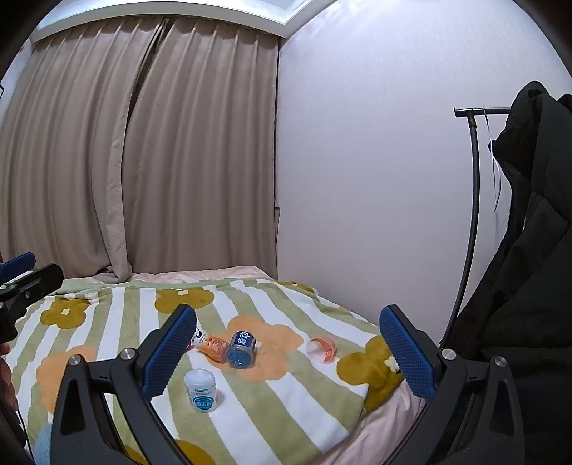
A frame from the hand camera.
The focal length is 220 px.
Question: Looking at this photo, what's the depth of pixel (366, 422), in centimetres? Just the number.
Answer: 31.7

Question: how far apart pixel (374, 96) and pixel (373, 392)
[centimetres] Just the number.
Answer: 97.0

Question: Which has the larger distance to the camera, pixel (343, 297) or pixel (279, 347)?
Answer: pixel (343, 297)

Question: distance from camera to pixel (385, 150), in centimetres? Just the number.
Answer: 70.5

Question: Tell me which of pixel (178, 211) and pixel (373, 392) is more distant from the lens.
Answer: pixel (178, 211)

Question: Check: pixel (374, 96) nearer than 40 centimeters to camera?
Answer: no

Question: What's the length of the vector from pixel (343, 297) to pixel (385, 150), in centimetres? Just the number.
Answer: 65.9

